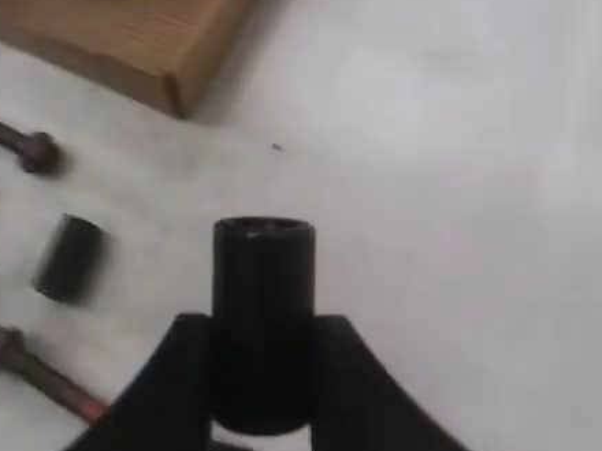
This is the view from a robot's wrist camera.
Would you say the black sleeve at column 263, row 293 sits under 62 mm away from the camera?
no
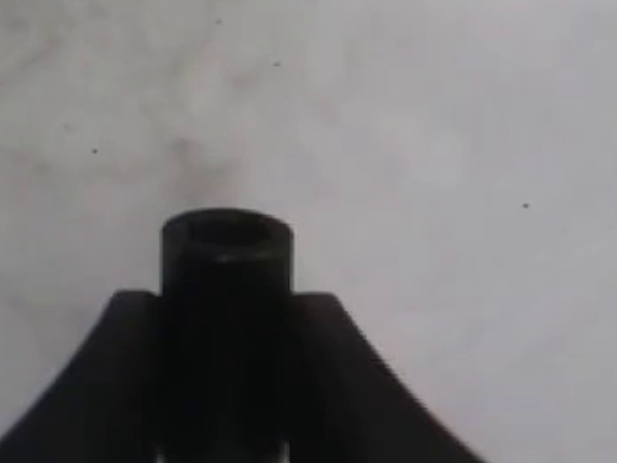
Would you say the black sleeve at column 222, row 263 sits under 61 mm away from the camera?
no
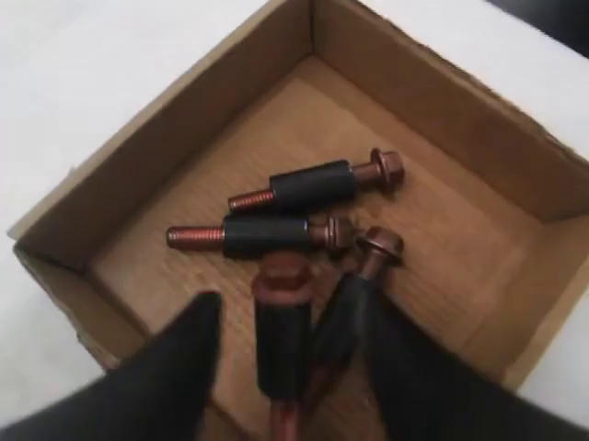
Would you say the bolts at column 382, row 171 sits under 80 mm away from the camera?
no
